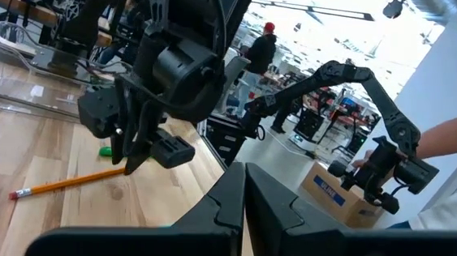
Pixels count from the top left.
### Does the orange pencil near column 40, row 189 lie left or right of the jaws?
Left.

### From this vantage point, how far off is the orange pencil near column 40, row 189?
31.3 centimetres.

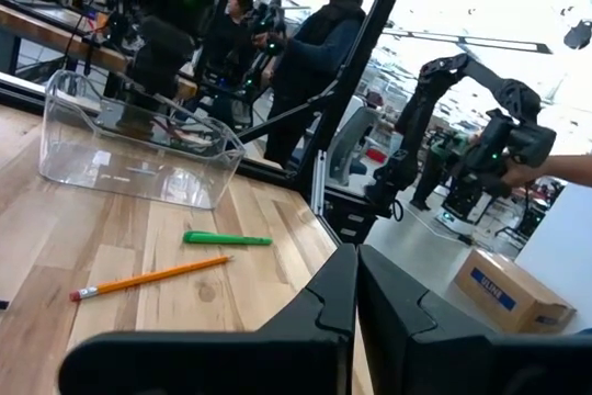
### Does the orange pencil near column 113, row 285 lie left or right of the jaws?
Left.

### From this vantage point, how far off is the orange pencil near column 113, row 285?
32.7 centimetres.

